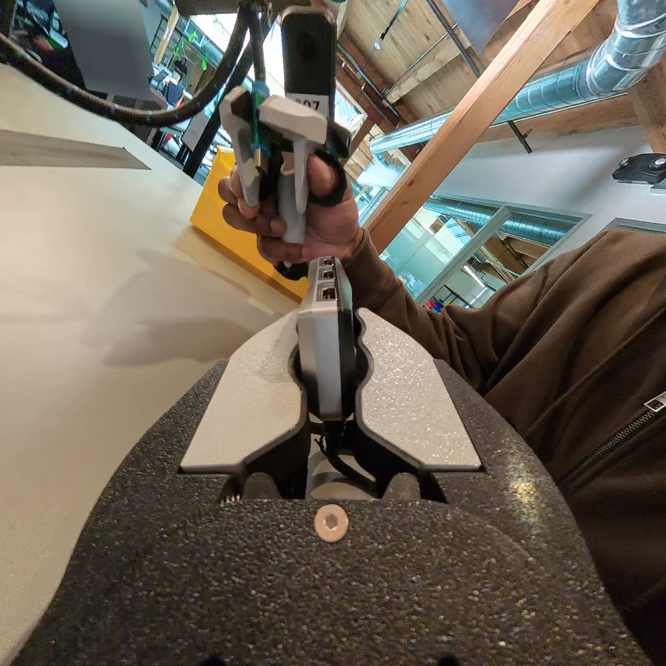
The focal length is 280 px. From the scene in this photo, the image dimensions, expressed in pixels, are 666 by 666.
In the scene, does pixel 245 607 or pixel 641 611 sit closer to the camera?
pixel 245 607

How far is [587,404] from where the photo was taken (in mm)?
266

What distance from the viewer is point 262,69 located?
6.02 inches

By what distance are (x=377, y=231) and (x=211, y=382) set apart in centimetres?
182.3

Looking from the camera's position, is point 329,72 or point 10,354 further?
point 329,72

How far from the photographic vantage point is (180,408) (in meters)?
0.08

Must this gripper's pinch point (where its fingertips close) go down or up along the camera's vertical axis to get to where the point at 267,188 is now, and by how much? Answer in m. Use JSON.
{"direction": "up", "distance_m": 0.110}

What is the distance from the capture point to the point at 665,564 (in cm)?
20.6

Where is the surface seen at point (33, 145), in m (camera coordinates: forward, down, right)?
(0.276, -0.186, -0.296)

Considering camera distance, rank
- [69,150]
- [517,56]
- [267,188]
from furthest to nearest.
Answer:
[517,56], [69,150], [267,188]

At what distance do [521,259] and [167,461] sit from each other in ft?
17.34

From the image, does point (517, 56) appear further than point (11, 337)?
Yes

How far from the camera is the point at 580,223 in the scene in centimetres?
209.1

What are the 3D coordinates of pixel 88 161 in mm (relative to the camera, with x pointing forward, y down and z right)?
(329, -202, -287)

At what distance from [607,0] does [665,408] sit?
107.10 inches

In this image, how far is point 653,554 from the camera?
8.35 inches

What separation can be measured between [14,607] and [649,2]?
2205 millimetres

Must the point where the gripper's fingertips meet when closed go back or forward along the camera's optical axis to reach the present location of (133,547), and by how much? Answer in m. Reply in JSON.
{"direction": "back", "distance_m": 0.094}

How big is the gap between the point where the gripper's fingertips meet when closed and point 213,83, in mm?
137

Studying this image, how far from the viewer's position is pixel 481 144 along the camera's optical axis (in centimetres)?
399.1

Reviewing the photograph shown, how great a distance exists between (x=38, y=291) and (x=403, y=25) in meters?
5.32

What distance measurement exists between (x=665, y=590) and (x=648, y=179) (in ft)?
8.80

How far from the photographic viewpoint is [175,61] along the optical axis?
454.9 centimetres

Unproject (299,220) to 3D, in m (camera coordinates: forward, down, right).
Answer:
(0.249, -0.100, -0.030)

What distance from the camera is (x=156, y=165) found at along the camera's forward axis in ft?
1.57

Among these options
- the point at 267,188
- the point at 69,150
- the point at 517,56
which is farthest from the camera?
the point at 517,56

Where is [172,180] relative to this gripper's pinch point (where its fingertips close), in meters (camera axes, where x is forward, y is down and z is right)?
(0.338, -0.254, -0.276)
